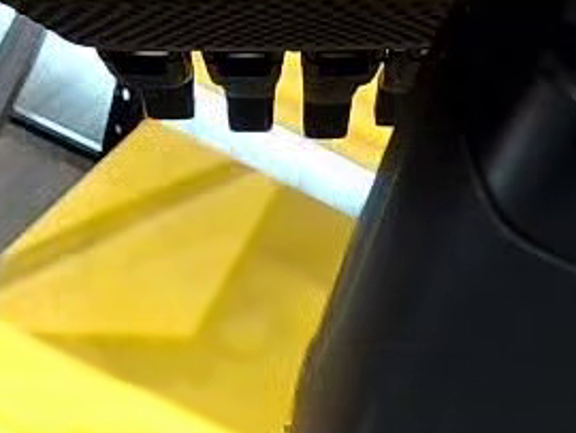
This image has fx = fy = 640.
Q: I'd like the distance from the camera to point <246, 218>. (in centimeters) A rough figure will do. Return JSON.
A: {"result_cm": 68}
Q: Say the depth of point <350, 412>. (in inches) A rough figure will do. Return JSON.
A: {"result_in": 4}
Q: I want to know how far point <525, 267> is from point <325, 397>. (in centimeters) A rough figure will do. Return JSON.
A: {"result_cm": 4}
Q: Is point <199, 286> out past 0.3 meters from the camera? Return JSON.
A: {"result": true}
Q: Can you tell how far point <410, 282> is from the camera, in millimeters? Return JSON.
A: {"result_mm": 79}
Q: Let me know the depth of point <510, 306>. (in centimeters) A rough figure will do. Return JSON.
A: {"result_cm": 7}
